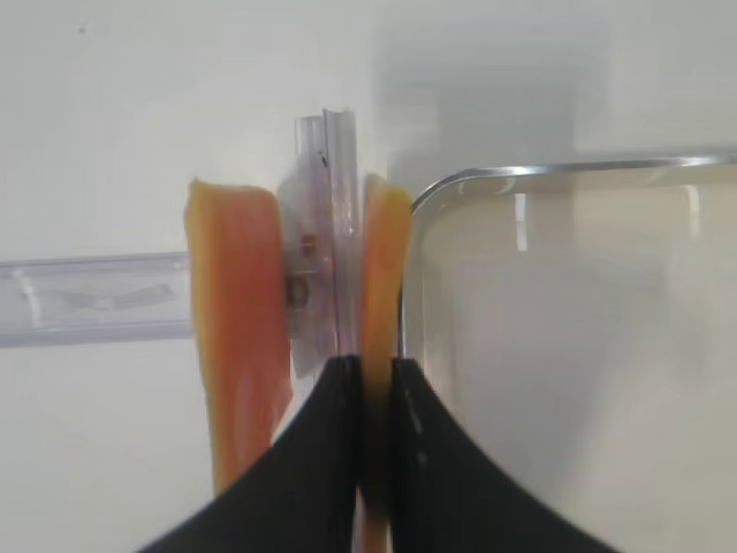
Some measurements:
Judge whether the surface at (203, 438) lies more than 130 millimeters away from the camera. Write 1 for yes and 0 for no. 1
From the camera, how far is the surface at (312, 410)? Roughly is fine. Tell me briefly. Somewhere near 93 millimeters.
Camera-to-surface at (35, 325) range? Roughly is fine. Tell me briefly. Roughly 235 millimeters.
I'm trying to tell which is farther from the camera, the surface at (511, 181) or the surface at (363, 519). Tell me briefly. The surface at (511, 181) is further.
